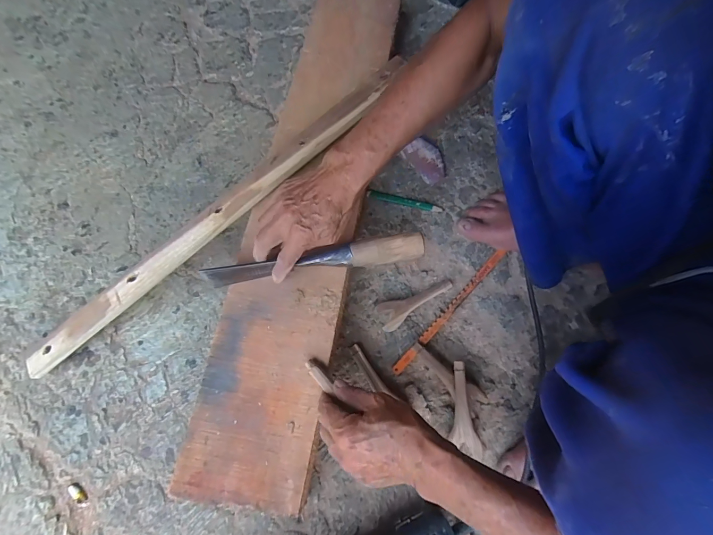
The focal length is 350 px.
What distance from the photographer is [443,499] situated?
12.41 inches

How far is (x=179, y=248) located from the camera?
0.481 meters

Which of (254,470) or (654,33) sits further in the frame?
(254,470)

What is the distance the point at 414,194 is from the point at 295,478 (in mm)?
434

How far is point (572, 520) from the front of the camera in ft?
0.506

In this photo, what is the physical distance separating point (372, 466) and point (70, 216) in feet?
1.956

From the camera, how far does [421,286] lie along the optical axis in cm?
53.9

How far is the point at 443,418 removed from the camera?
47.6cm

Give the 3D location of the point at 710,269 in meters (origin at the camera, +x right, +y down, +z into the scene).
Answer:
(0.295, 0.002, 0.294)

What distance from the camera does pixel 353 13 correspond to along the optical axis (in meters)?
0.620

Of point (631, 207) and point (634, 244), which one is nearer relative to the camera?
point (631, 207)

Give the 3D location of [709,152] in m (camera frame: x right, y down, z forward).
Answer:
(0.233, -0.076, 0.233)

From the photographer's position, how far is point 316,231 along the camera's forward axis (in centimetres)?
40.4

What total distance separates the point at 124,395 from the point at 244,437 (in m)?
0.205

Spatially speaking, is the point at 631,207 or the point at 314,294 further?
the point at 314,294

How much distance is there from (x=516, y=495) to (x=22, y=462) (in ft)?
1.945

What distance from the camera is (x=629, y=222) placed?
304 millimetres

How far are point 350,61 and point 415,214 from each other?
0.288m

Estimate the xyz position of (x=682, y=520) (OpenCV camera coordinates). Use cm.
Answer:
(10.5, 8.1, 11.4)

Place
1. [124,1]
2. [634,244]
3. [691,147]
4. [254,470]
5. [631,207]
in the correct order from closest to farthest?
1. [691,147]
2. [631,207]
3. [634,244]
4. [254,470]
5. [124,1]

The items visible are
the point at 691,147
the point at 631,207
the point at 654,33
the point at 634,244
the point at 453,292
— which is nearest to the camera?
the point at 654,33

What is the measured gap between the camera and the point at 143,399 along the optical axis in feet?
1.586

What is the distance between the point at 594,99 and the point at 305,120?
423 millimetres
